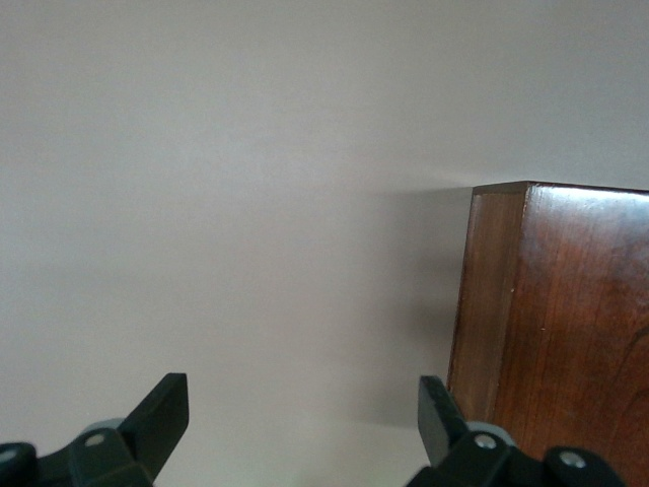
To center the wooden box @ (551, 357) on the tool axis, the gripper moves 24.5 cm to the right and 7.5 cm down.
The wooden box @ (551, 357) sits 35.2 cm from the gripper's fingertips.
